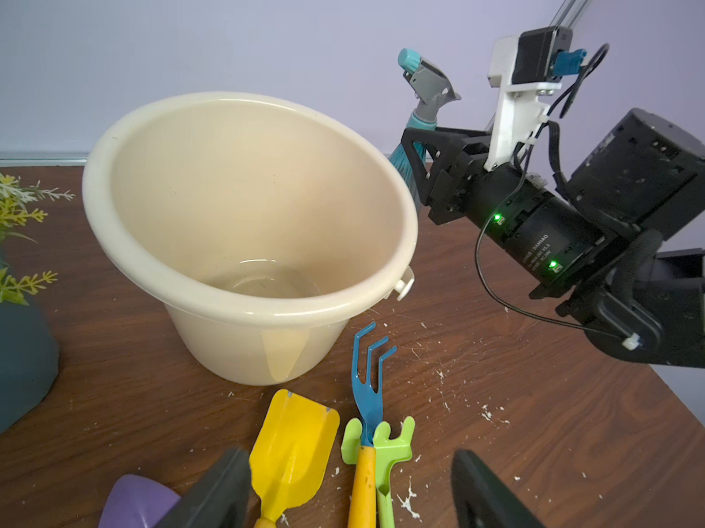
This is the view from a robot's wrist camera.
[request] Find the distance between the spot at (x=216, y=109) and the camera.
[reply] 25.2 centimetres
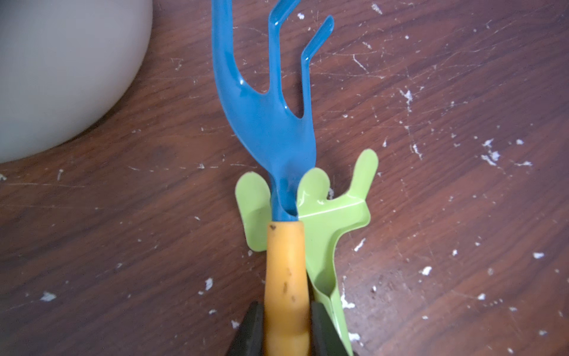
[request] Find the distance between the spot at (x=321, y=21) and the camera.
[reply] 14.3 centimetres
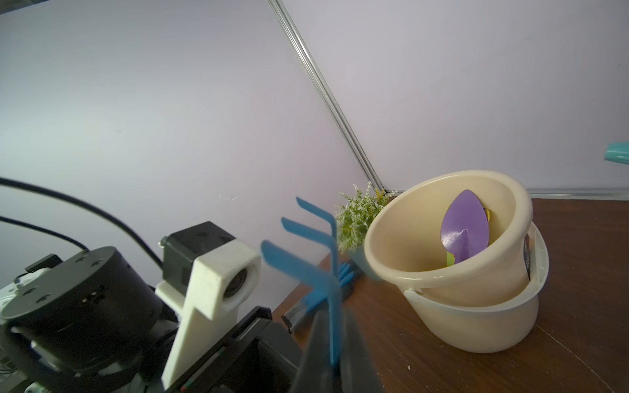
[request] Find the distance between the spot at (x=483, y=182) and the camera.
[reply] 32.3 centimetres
